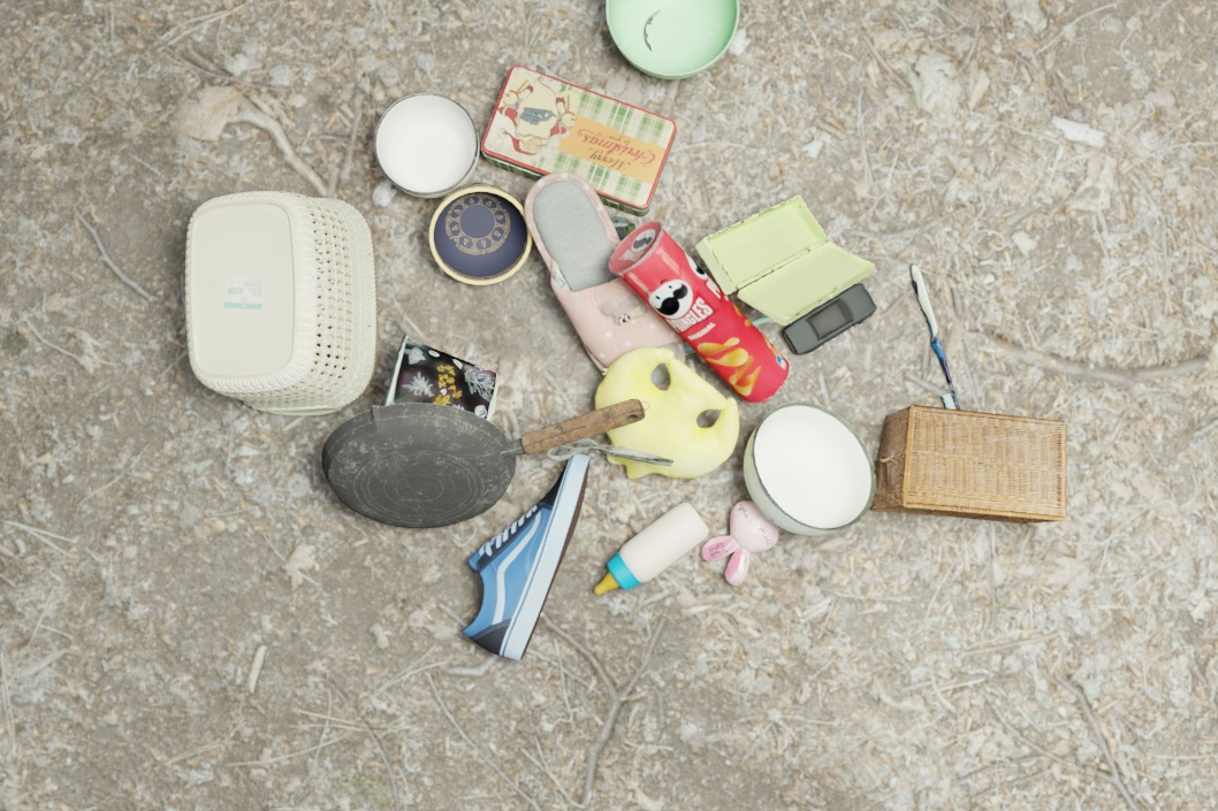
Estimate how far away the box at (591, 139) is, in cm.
121.0
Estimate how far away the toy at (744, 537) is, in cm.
120.1
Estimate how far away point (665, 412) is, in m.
1.147
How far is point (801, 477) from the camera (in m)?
1.141
